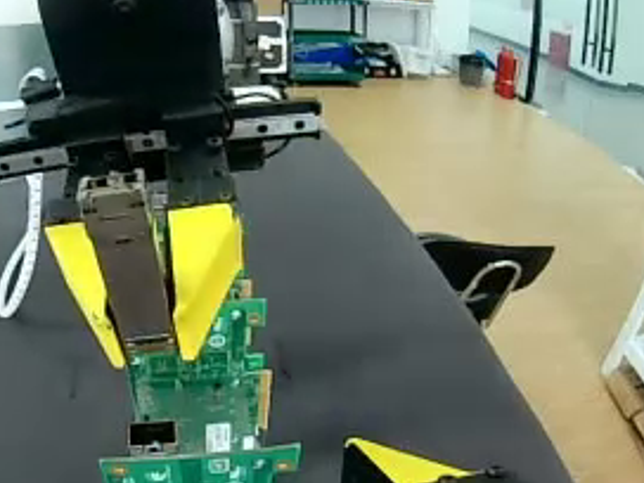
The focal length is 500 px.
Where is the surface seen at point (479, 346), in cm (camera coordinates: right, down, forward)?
(13.8, 8.5, 40.8)

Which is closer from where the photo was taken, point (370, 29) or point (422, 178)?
point (422, 178)

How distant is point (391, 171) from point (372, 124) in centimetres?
74.5

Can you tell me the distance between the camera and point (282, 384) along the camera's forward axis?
1.183 ft

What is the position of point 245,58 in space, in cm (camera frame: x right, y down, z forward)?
(-37.6, -100.1, 258.7)

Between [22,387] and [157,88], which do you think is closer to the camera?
[157,88]

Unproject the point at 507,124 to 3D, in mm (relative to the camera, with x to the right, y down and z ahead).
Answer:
(1433, -867, 3525)

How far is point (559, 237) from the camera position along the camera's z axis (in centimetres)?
221.8

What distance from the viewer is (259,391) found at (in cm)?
23.9

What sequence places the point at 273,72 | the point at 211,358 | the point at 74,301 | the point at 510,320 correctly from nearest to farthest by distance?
the point at 211,358, the point at 74,301, the point at 510,320, the point at 273,72

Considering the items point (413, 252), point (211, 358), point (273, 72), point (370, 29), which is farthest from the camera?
point (370, 29)

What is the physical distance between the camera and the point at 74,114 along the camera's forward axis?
16.9 cm

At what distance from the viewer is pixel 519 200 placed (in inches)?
98.23

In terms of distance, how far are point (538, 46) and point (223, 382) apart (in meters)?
4.579

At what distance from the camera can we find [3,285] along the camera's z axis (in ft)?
1.365

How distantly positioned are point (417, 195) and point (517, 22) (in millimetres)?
2795

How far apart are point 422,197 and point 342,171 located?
1784 mm

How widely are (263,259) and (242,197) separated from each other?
0.438ft

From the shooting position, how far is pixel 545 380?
1.455 m

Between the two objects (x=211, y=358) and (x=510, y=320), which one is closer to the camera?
(x=211, y=358)

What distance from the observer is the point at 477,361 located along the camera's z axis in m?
0.393

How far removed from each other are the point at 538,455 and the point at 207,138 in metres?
0.307

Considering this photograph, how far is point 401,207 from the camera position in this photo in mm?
2318
